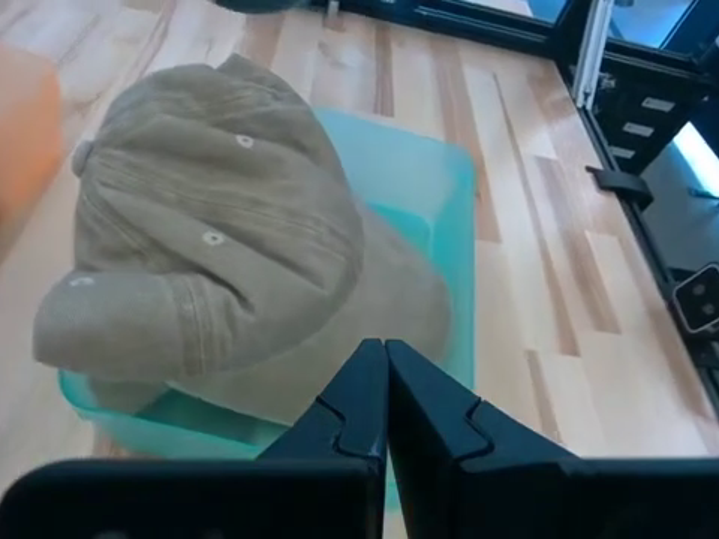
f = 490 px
In three-dimensional space, how far apart are the surface at 417,312 and the tan hat at 219,256? No need to be exact. Answer: 12 cm.
Order the tan hat at 219,256 and the surface at 478,410 by distance to the camera: which is closest? Answer: The surface at 478,410.
Taking depth into account, what's the distance between the surface at 51,147 and the surface at 523,349? No need to be exact. Answer: 37 cm.
In this picture, how far from the camera is the surface at 256,279? No need to be exact. Answer: 20 cm.
Determine whether the surface at 213,162 is positioned at a distance of less than 10 cm from the camera. Answer yes or no. Answer: No.
Need depth of the surface at 523,349 from the camera. No need to be exact. Answer: 35 cm.
What is the Euclidean distance between the surface at 478,410 and the surface at 180,325? No need to be exact. Answer: 14 cm.
What is the true 3D distance from the surface at 256,279 to the surface at 213,162? No need to be exact. Answer: 6 cm.
